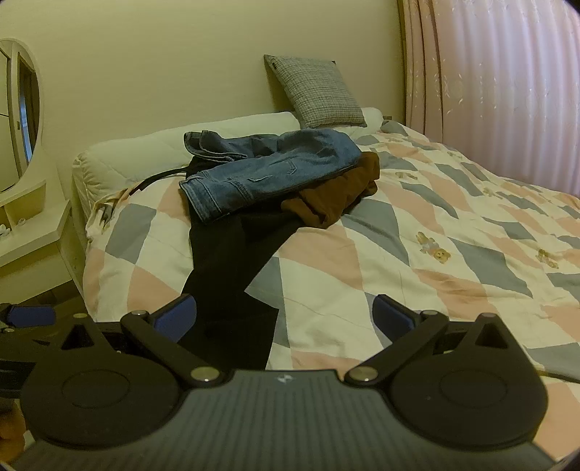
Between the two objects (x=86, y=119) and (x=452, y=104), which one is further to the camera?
(x=452, y=104)

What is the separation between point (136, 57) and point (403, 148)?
1056 mm

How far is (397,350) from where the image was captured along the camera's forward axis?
0.214 ft

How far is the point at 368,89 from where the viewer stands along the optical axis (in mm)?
1456

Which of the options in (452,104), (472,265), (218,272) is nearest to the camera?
(218,272)

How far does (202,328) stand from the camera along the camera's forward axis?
1.067 feet

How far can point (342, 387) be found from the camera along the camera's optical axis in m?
0.052

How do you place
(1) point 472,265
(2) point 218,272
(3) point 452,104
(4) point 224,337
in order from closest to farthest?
(4) point 224,337
(2) point 218,272
(1) point 472,265
(3) point 452,104

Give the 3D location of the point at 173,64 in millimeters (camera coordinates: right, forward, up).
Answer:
(-420, 805, 632)

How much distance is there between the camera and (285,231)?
462 millimetres

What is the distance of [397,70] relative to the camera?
1598 millimetres

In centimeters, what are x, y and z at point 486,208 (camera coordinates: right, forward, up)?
(59.4, 63.8, 7.3)

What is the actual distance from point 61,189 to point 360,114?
1253mm

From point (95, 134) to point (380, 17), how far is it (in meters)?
1.853

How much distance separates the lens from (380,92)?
5.032 feet

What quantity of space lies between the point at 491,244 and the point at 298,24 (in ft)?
4.129

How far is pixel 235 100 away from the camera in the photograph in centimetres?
99.9

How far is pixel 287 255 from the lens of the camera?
0.424m

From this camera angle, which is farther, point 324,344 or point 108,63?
point 108,63

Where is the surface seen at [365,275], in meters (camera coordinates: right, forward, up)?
(0.125, 0.407, -0.067)

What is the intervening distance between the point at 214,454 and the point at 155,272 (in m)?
0.408

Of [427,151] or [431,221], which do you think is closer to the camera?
[431,221]

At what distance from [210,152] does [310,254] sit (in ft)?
1.210
